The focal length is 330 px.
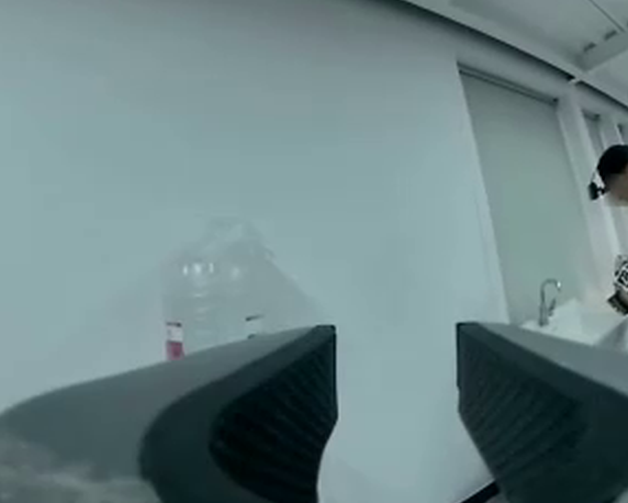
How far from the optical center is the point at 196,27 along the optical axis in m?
1.17

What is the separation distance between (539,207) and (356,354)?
1797 mm

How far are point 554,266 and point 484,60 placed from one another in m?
1.62

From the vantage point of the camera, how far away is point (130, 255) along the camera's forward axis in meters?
1.05

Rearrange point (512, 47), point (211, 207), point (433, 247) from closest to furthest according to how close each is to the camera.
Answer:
point (211, 207) → point (433, 247) → point (512, 47)

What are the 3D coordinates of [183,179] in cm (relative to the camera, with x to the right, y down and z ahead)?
(-45.6, -23.2, 112.8)

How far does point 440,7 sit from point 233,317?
1.96 metres

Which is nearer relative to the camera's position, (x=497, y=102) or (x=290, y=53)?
(x=290, y=53)

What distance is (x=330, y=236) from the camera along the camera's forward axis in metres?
1.30

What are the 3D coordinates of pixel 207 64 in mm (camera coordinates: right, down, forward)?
(-454, -708, 1177)

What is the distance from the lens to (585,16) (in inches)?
62.81

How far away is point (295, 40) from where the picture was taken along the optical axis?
132.4 cm

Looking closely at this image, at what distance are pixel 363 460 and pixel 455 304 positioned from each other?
76.1 centimetres

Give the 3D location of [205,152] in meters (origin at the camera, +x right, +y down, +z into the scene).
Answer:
(-0.399, -0.337, 1.158)

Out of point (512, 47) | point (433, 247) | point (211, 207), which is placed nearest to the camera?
point (211, 207)

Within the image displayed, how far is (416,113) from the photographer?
60.78 inches

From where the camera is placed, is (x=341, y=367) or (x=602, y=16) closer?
(x=341, y=367)

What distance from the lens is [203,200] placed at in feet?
3.75

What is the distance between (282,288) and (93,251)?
2.040 ft

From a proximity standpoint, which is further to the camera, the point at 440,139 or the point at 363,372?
the point at 440,139

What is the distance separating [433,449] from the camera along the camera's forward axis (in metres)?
1.34

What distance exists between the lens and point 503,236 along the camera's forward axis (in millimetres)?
1850

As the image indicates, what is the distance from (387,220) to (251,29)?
104.4cm
